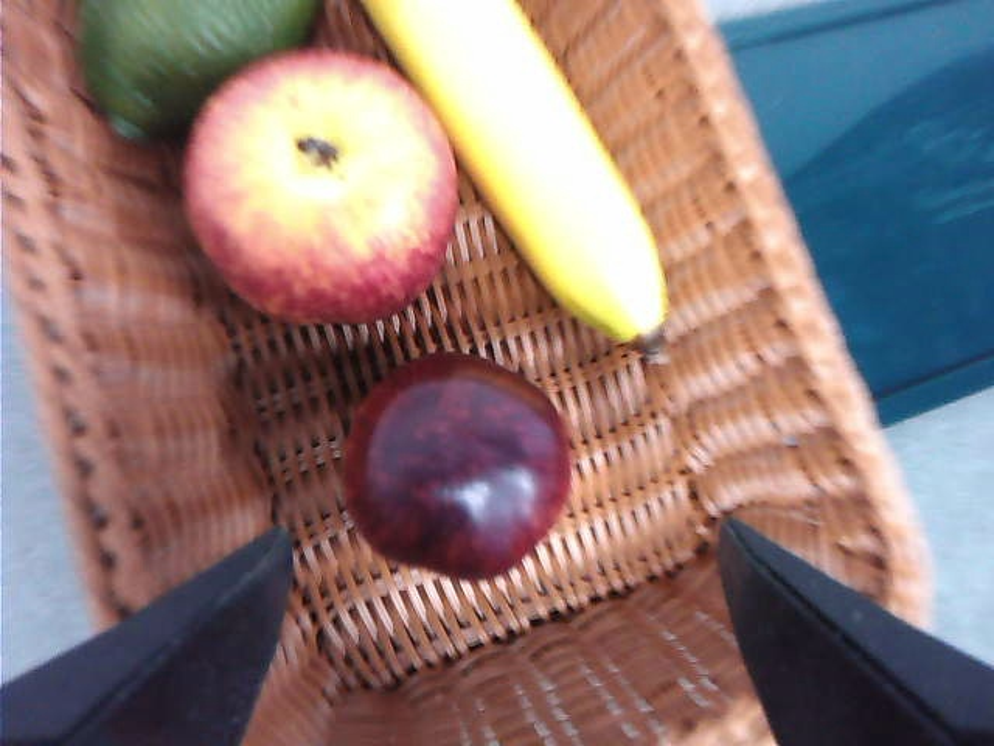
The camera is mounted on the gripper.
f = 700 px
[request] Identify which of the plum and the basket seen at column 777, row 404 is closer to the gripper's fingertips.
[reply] the plum
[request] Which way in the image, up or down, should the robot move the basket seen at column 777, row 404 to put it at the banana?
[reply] up
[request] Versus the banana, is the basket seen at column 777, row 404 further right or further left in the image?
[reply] right
